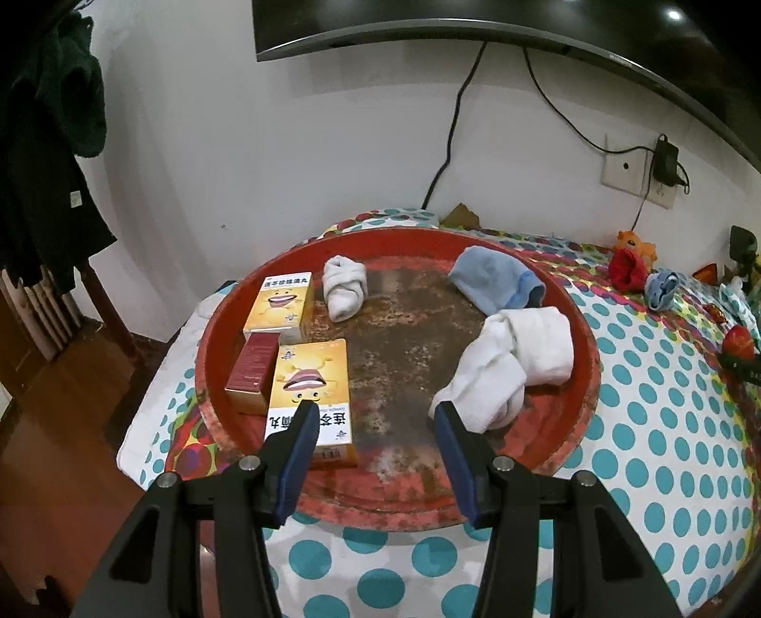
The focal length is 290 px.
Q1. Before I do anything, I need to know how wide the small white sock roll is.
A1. roughly 42mm

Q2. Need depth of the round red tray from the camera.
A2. roughly 148mm

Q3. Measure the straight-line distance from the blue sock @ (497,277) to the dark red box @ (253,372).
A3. roughly 219mm

